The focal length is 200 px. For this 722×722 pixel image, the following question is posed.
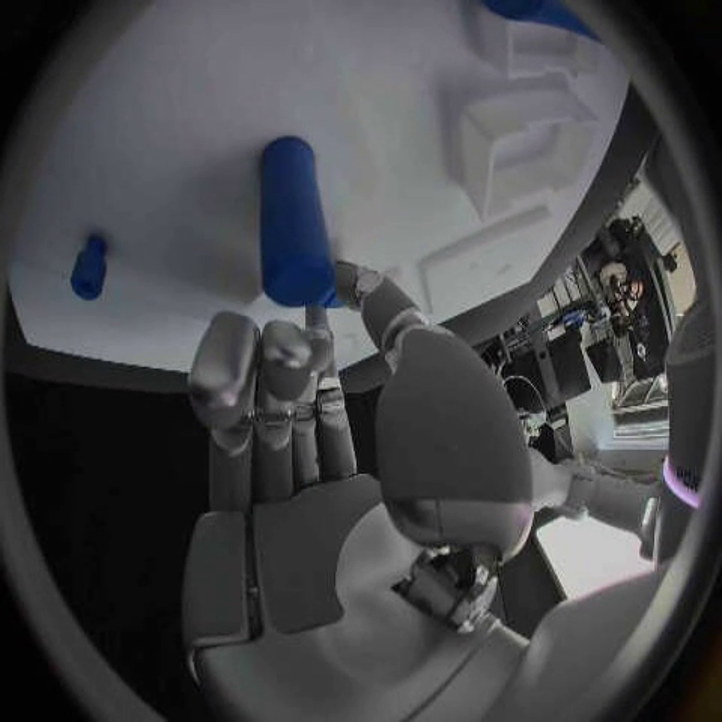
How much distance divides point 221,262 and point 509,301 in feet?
1.324

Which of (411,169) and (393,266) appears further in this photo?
(393,266)

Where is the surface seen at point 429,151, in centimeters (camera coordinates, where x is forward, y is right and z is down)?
(6.4, 3.1, -7.0)

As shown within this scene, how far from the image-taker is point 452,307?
0.769 feet

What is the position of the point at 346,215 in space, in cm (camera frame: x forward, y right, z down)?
(8.7, -0.4, -5.5)

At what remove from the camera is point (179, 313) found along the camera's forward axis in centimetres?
9.8

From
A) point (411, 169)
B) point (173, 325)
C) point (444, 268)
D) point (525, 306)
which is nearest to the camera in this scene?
point (411, 169)

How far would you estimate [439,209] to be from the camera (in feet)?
0.312

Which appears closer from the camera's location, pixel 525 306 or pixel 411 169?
pixel 411 169

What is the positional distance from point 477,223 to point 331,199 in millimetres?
97

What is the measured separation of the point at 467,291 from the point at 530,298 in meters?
0.266

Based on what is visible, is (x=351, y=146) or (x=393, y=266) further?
(x=393, y=266)

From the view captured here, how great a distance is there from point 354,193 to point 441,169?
1.65 inches

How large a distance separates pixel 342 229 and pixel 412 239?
0.046m

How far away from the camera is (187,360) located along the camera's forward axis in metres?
0.145

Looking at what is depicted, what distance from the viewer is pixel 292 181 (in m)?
0.043

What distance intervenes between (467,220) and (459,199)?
0.065 ft

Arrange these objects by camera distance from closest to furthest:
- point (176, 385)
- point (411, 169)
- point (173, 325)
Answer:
1. point (411, 169)
2. point (173, 325)
3. point (176, 385)

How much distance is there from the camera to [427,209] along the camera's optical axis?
94mm

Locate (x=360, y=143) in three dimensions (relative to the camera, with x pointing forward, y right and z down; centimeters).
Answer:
(5.8, 0.2, -6.4)

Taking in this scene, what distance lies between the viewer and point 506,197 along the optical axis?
89 mm

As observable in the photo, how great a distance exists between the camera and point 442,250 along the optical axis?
127mm

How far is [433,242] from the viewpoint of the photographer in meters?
0.119
